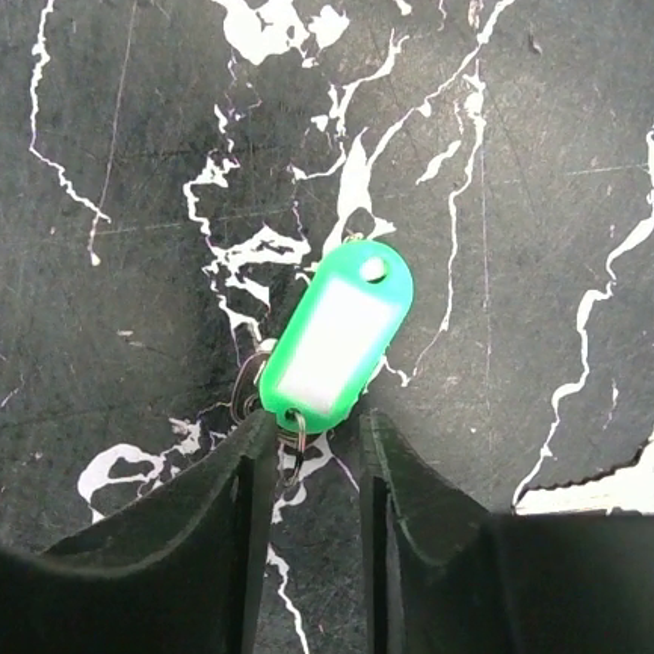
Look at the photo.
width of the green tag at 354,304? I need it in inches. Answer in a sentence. Width-wise, the green tag at 354,304 comes in at 0.9 in.
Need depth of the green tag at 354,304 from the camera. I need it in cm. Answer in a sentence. From the viewpoint of this photo, the green tag at 354,304 is 14.4 cm away.
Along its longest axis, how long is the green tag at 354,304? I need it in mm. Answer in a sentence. From one end to the other, the green tag at 354,304 is roughly 48 mm.
